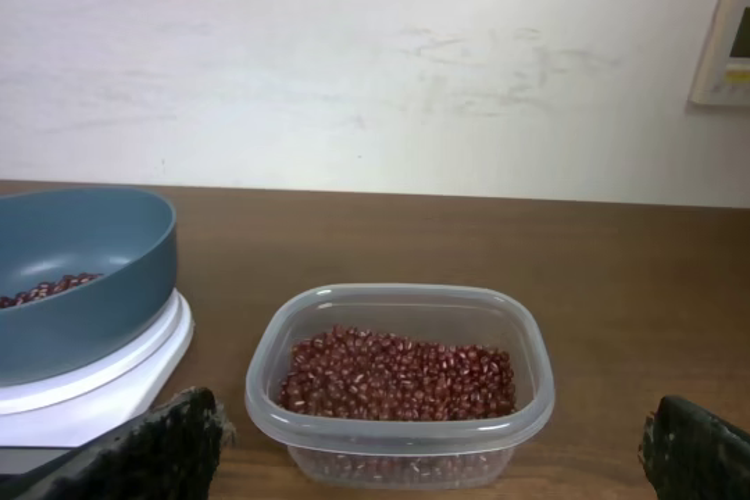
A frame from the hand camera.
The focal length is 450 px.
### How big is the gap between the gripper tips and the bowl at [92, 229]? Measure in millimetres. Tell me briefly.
381 millimeters away.

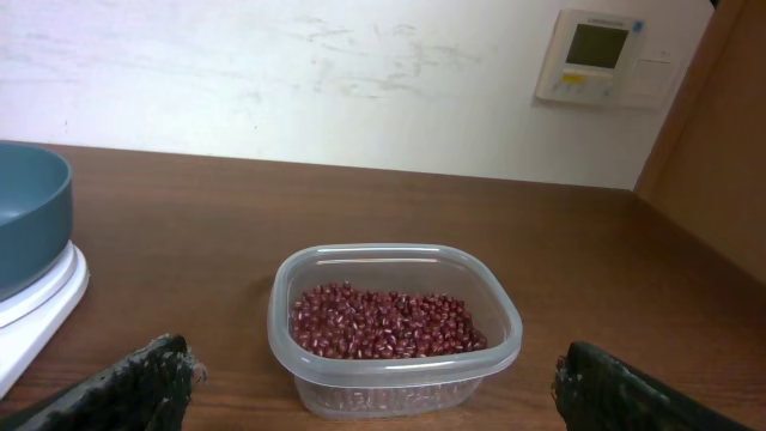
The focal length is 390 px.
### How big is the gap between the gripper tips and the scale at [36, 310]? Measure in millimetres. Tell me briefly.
301 millimeters away.

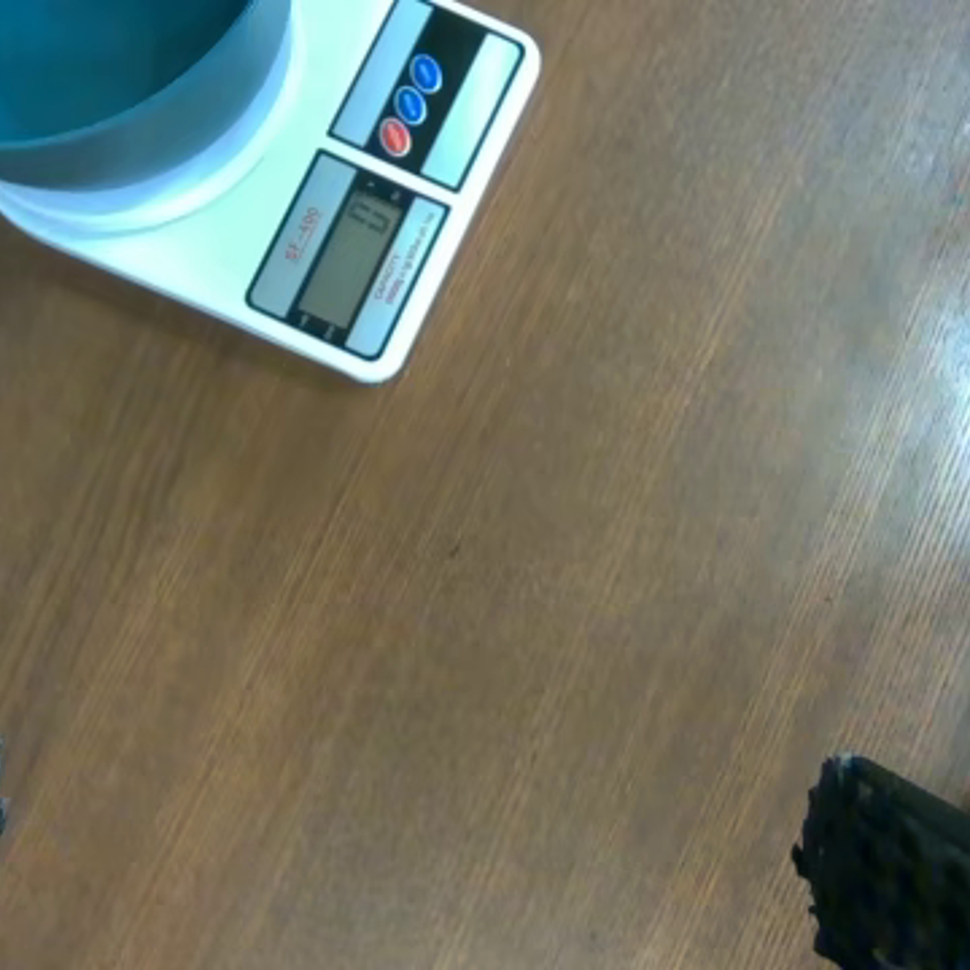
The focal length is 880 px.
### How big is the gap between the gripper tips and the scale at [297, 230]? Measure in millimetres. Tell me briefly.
272 millimeters away.

